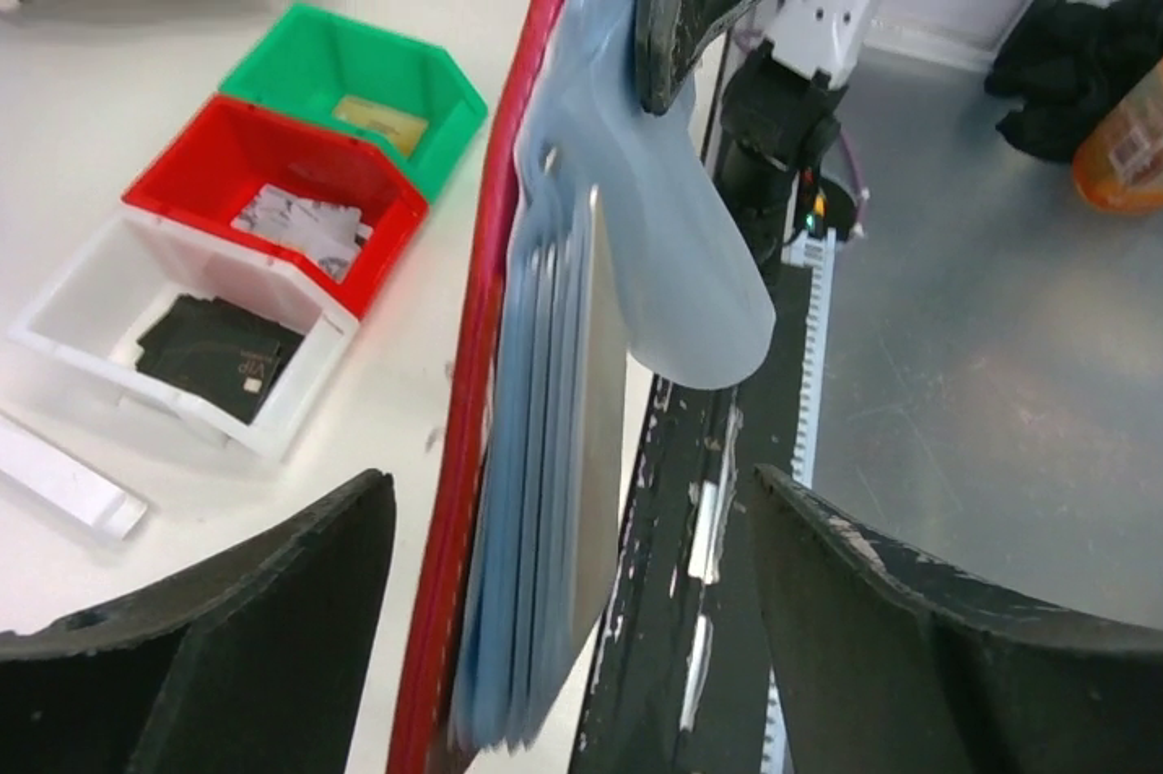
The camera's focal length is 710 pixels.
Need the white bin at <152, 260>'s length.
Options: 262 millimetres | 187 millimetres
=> 187 millimetres
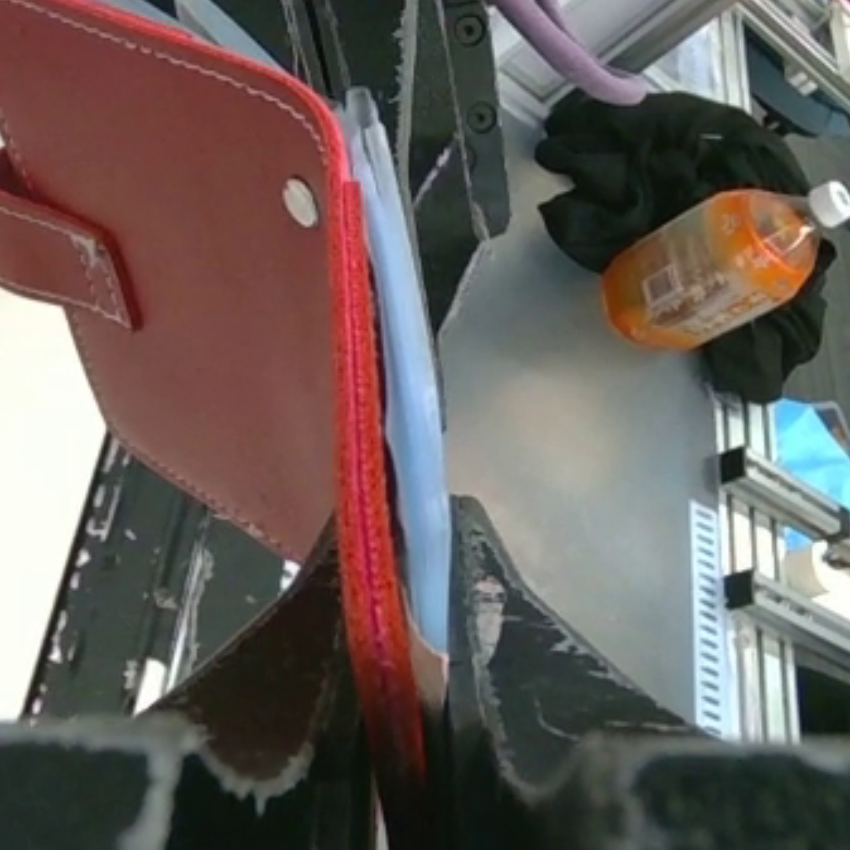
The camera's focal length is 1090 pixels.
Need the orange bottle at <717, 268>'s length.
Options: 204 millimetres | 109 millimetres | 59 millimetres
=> 204 millimetres
